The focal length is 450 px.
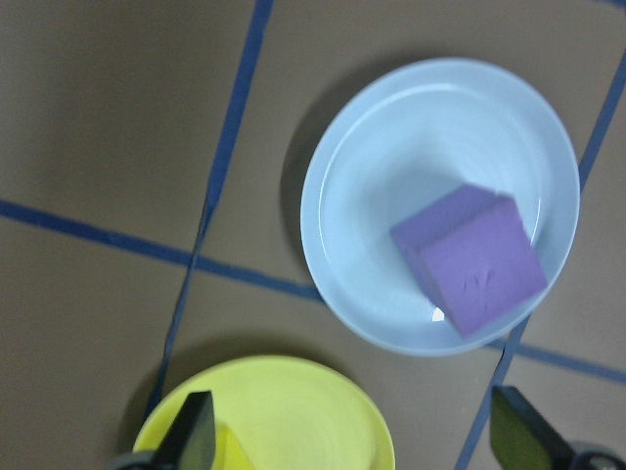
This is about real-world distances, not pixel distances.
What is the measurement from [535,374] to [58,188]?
0.367 meters

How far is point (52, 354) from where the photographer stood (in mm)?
304

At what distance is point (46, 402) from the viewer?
313 millimetres

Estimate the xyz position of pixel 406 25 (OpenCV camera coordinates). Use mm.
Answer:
(57, -132, 287)

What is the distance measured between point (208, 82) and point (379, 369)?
0.764ft

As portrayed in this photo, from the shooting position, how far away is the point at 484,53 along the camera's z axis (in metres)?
0.295

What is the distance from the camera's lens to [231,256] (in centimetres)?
30.8

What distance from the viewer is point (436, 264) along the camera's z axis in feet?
0.871

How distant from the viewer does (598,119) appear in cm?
31.4

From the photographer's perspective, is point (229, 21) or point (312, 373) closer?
point (229, 21)

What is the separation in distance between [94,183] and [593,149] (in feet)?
1.108

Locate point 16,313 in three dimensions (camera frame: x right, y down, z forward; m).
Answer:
(-0.197, 0.052, 0.296)

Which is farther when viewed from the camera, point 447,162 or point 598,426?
point 598,426

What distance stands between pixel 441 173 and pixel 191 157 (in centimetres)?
16.6

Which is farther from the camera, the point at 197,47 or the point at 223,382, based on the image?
the point at 223,382

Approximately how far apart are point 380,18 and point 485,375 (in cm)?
26.9

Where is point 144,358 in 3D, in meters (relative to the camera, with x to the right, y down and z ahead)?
(-0.120, 0.087, 0.315)

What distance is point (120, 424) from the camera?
324 mm

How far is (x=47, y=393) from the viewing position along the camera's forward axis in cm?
31.2

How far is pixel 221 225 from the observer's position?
0.994 feet

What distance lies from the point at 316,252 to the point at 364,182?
56 mm
